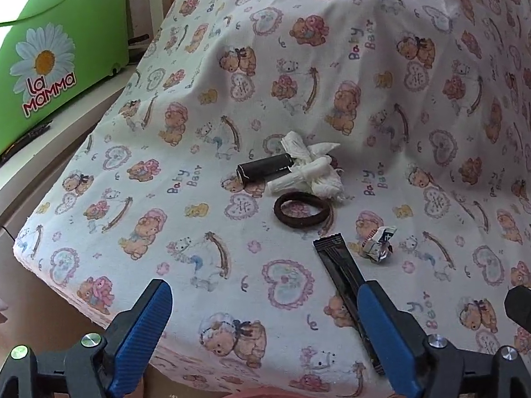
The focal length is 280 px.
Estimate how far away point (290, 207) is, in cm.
21.9
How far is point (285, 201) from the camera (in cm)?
21.7
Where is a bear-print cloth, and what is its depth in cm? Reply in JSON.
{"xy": [311, 54], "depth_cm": 22.1}
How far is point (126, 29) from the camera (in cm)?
38.6
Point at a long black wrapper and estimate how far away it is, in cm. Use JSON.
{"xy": [340, 268], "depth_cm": 17.3}
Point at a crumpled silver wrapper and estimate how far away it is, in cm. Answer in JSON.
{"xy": [378, 243], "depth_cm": 17.5}
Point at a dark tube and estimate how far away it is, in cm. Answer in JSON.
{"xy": [262, 169], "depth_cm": 23.4}
